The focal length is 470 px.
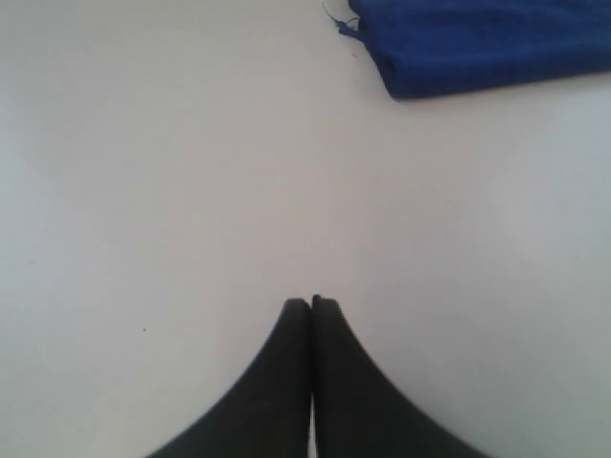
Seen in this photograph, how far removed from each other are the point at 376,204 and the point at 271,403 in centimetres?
21.9

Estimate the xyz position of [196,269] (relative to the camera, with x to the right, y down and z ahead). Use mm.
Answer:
(-58, 33, 255)

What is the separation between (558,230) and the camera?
268mm

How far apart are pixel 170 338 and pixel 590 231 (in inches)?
9.22

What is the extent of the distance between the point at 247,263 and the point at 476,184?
0.150 m

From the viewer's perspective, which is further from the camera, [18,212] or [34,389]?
[18,212]

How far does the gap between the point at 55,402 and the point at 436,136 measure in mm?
267

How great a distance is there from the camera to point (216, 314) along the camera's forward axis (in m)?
0.236

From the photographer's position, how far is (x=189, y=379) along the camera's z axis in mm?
215

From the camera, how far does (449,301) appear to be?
0.239 meters

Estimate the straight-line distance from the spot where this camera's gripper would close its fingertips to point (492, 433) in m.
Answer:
0.127

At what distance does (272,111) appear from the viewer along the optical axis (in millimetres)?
347

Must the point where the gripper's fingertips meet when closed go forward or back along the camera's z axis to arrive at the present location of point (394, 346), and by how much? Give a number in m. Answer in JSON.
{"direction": "forward", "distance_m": 0.104}

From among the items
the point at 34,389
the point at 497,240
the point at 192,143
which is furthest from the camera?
the point at 192,143

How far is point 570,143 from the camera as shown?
0.315 metres

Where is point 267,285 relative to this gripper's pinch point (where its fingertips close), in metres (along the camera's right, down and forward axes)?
(-0.021, 0.009, 0.127)

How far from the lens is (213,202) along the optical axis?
0.287 metres

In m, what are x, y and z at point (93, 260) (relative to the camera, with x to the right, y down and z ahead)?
(-0.116, 0.029, 0.260)

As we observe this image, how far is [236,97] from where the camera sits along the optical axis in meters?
0.359

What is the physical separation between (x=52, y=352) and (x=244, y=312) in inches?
3.59

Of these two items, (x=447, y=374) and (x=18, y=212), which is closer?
(x=447, y=374)

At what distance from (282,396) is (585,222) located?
0.257 metres

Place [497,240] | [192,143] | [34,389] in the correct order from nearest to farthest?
[34,389], [497,240], [192,143]

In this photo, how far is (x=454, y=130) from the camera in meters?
0.328

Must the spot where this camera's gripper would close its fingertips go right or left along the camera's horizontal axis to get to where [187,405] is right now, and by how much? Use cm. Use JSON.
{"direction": "left", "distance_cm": 5.3}

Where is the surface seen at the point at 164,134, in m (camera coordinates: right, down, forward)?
(-0.098, -0.052, 0.331)
